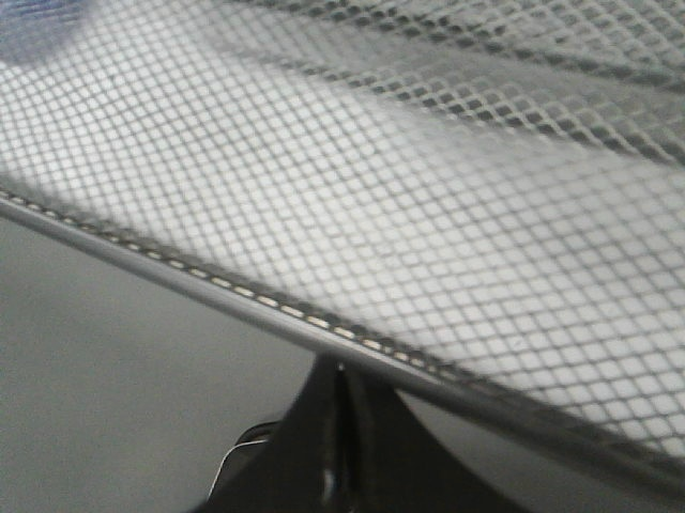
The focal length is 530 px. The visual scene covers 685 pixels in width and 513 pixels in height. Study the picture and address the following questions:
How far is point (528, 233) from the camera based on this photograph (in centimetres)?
16.3

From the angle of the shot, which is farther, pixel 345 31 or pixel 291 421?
pixel 345 31

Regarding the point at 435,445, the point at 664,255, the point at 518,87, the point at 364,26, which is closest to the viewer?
the point at 435,445

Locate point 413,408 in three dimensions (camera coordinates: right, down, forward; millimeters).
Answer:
(27, 59, 188)

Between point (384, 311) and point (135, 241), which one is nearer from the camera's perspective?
point (384, 311)

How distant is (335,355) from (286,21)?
5.73 inches

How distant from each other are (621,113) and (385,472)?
0.15m

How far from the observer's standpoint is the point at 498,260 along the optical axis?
16.3 cm

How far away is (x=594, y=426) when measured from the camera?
142 millimetres

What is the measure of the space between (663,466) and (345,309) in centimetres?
9.2

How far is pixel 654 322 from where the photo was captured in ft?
0.49

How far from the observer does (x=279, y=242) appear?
180 mm

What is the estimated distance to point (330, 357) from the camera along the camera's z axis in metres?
0.11

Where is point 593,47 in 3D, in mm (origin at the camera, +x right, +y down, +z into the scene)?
(84, -65, 175)

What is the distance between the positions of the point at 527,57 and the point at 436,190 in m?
0.06

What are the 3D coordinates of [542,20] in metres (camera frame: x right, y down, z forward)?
(0.069, -0.076, 0.182)

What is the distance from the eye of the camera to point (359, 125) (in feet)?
0.60

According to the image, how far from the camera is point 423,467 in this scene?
69 mm

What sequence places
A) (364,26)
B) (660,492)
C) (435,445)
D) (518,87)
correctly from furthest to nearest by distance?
(364,26) → (518,87) → (660,492) → (435,445)

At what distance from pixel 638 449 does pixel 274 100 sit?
0.513ft

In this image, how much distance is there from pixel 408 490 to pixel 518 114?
0.461 feet

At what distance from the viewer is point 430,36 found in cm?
18.9
